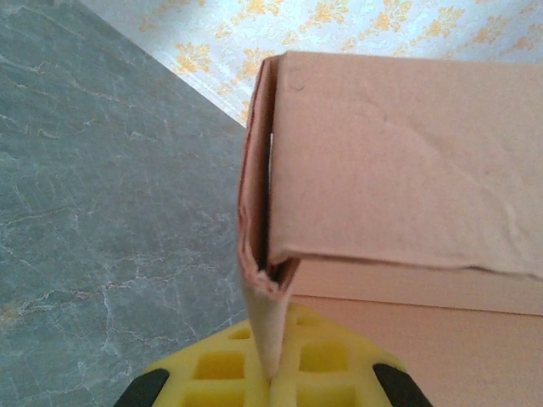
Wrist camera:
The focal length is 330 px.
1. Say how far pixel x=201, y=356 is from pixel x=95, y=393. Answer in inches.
7.6 inches
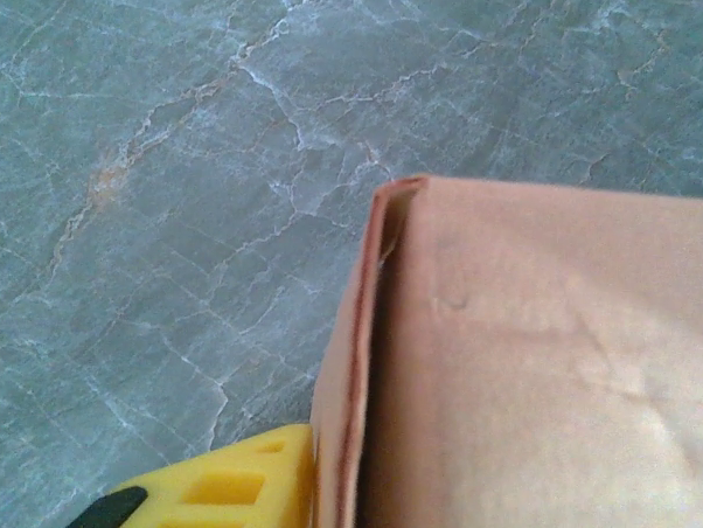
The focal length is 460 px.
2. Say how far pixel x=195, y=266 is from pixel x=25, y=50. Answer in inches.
3.9 inches
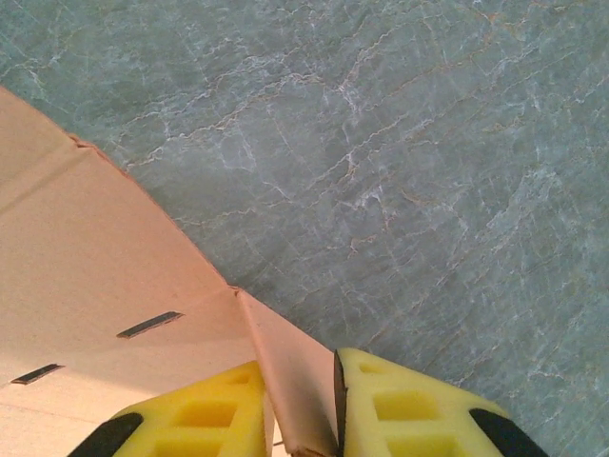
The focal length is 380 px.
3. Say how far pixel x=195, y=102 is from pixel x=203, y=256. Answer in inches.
3.4 inches
